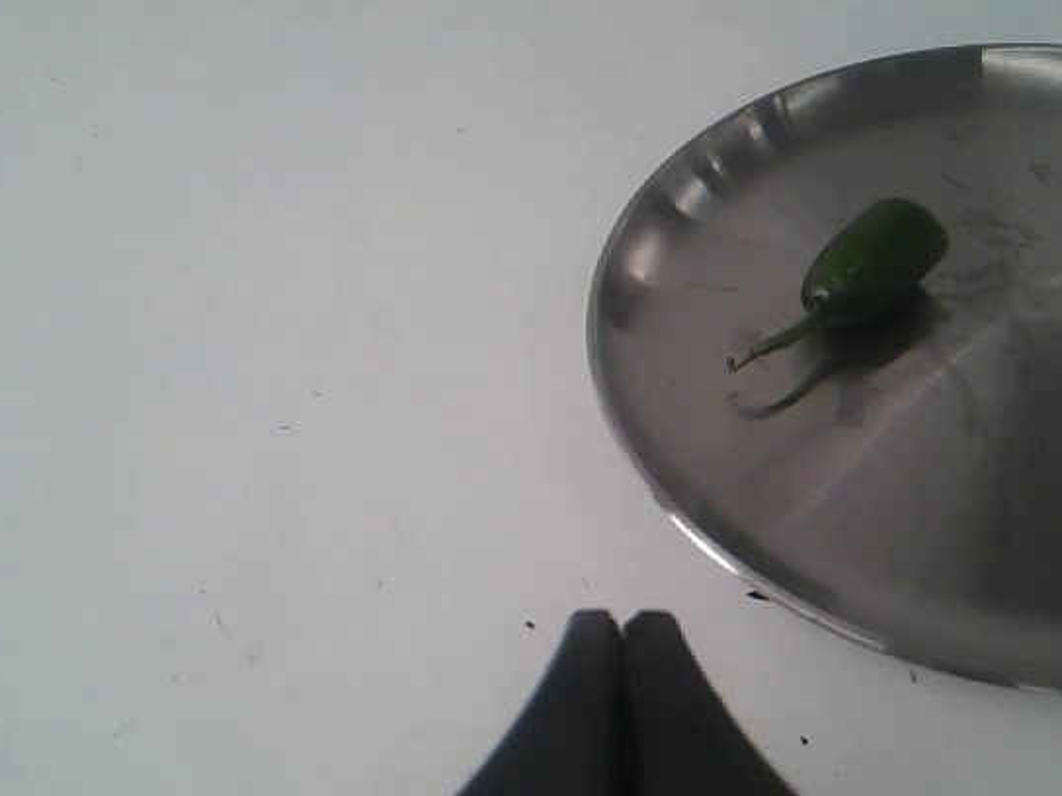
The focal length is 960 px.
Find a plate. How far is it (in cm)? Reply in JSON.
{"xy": [965, 529], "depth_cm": 24.6}
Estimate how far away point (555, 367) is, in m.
0.308
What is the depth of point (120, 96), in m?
0.482
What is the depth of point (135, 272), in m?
0.376
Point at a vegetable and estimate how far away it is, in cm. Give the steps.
Pixel: (877, 256)
Edge pixels: (809, 267), (867, 325)
Size in the image = √((867 − 809)² + (325 − 267)²) = 82 px
Physical size ≈ 2.5 cm
Depth = focal length × physical size / size in the image = 960 × 2.5 / 82 = 29.3 cm
